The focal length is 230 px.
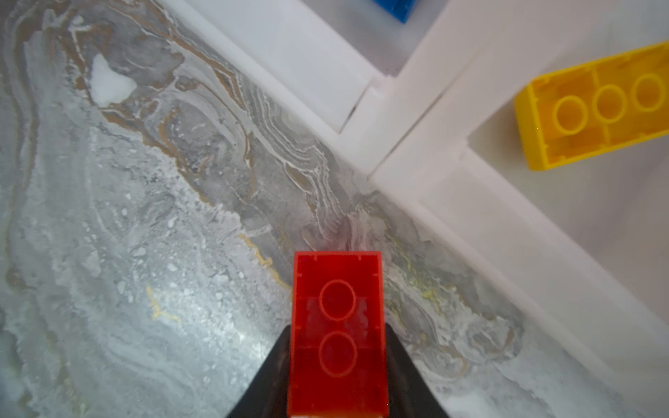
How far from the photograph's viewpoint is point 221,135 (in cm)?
10.7

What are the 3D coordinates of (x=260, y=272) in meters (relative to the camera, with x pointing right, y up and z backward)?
(-0.035, -0.030, -0.109)

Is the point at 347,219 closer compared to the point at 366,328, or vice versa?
the point at 366,328

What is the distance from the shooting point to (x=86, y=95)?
104mm

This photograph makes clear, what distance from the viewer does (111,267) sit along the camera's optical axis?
0.349 feet

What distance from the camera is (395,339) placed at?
0.273 ft

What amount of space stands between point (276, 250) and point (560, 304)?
10.5 cm

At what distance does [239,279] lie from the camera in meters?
0.109

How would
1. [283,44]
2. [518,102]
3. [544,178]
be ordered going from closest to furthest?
[283,44] → [518,102] → [544,178]

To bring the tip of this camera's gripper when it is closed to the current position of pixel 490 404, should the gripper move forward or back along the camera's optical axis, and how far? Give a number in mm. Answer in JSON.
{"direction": "forward", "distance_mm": 21}

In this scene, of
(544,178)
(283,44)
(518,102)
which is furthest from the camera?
(544,178)

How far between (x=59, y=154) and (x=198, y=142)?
61 millimetres

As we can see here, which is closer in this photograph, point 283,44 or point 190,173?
point 283,44

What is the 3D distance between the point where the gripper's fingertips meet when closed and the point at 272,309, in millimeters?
33

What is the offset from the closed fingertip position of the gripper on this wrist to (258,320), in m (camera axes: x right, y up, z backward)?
(-0.035, -0.001, -0.015)

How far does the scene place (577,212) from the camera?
11.2 centimetres

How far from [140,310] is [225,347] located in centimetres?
4.2

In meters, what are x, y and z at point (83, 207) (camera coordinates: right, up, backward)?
(-0.114, -0.002, -0.105)

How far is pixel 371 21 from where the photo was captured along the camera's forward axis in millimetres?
106

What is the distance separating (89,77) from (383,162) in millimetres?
135

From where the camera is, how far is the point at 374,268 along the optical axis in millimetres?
85

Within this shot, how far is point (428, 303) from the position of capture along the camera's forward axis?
0.370ft

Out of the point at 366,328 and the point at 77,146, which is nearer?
the point at 366,328

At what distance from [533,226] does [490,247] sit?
0.48 inches

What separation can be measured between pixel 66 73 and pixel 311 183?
0.385 feet

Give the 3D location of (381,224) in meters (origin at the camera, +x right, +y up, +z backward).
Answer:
(0.021, -0.009, -0.111)

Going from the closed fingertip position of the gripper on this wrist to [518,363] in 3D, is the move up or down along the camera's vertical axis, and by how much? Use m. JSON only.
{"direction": "down", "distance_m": 0.023}
